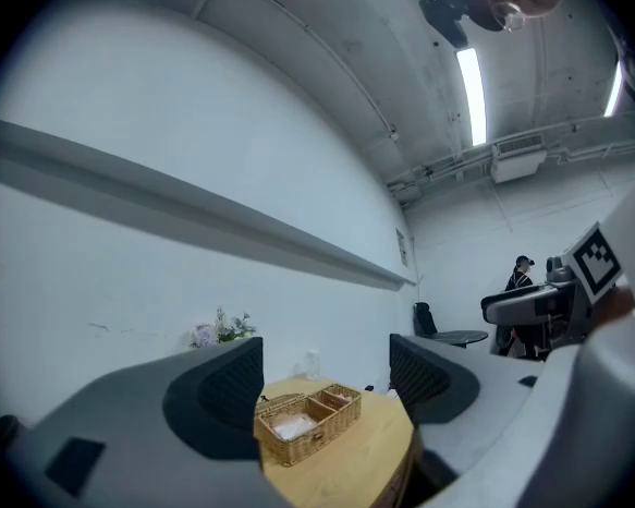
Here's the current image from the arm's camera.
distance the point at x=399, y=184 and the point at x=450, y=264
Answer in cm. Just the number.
167

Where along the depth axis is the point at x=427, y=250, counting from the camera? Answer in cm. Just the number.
272

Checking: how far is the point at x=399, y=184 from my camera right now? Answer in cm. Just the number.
263

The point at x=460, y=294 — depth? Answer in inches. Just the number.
84

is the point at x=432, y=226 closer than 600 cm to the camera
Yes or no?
Yes

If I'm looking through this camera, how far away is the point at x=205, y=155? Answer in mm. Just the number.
516

